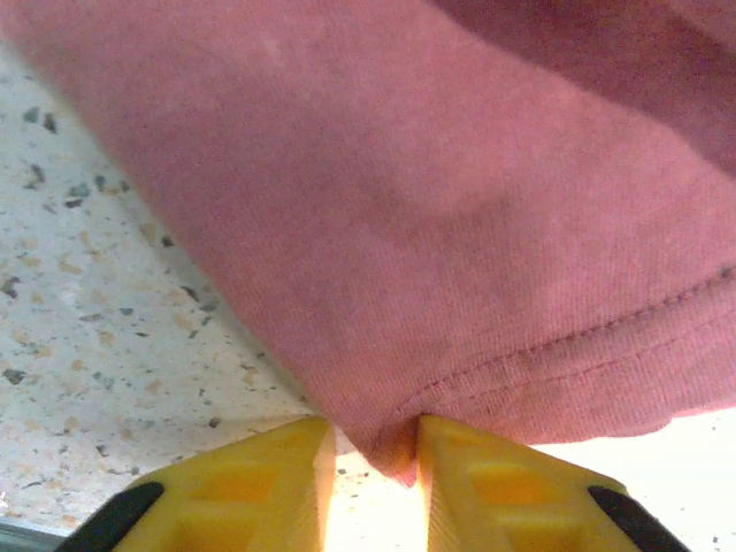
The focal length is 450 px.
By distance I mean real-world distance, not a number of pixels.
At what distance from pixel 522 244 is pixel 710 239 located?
0.036m

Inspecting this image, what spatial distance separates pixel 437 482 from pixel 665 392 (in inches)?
2.23

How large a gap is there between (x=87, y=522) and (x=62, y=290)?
1.43 inches

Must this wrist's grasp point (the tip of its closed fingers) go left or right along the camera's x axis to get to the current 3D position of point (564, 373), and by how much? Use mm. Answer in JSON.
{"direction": "right", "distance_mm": 37}

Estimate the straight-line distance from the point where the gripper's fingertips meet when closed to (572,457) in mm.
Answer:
50

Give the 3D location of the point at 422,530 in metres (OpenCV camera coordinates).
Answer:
(0.014, 0.064, 0.111)

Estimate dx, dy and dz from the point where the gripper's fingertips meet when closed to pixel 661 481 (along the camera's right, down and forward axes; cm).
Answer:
(7.5, 1.9, 2.2)

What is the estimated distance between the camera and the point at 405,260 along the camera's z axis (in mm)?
76

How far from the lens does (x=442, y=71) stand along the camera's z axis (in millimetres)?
65

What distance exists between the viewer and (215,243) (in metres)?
0.070

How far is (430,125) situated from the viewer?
0.068 meters

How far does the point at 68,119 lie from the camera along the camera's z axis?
61mm

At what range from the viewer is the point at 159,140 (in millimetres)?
64

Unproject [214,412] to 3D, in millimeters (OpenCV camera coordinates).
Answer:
(-30, 27, 87)

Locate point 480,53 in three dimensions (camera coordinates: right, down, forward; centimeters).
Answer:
(1.6, -3.2, 6.5)

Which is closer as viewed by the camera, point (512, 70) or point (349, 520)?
point (512, 70)

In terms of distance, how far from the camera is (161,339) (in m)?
0.078

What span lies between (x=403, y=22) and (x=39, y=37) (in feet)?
0.155

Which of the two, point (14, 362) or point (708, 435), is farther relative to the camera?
point (708, 435)

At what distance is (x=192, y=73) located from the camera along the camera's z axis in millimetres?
61

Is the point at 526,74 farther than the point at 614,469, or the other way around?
the point at 614,469

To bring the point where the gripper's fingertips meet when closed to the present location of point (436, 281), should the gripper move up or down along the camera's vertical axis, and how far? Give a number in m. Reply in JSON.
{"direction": "up", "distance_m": 0.033}

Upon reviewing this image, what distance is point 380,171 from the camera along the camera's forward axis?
0.229ft

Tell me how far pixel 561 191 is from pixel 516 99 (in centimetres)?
1.7
